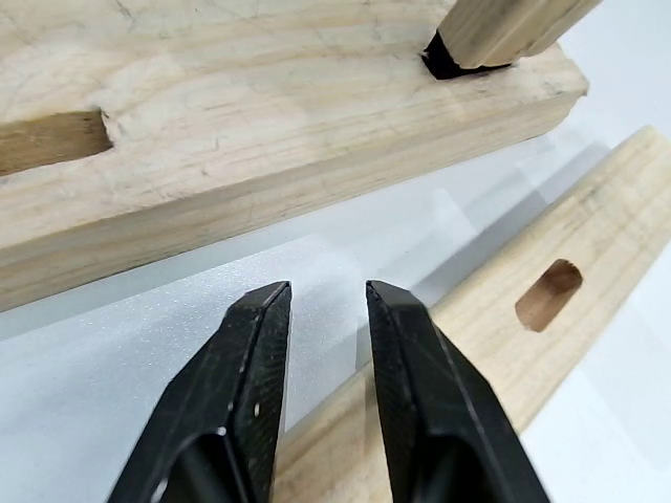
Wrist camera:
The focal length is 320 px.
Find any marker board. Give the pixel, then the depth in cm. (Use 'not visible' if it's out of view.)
not visible

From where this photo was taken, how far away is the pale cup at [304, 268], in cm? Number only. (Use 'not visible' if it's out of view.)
not visible

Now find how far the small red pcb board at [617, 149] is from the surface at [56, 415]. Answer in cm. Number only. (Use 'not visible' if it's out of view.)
not visible

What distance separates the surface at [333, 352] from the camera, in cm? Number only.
10.6

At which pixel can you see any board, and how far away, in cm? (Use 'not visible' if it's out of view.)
[262, 95], 9.8 centimetres

